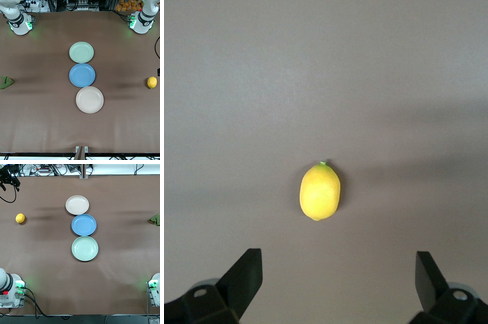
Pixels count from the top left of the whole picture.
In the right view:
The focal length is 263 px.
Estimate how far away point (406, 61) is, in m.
0.40
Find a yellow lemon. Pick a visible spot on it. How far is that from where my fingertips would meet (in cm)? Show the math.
Where the fingertips would meet: pixel (339, 263), depth ≈ 16.4 cm
Yellow lemon: pixel (320, 192), depth ≈ 38.3 cm
Ahead = object depth − fingertip depth = 38.3 − 16.4 = 21.9 cm
Right of the fingertips ≈ -4.1 cm
Down from the fingertips ≈ -2.3 cm
Straight-line distance = √(ahead² + right² + down²) = √(21.9² + (-4.1)² + (-2.3)²) = 22.4 cm
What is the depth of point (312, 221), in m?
0.46
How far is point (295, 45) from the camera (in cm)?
38.8
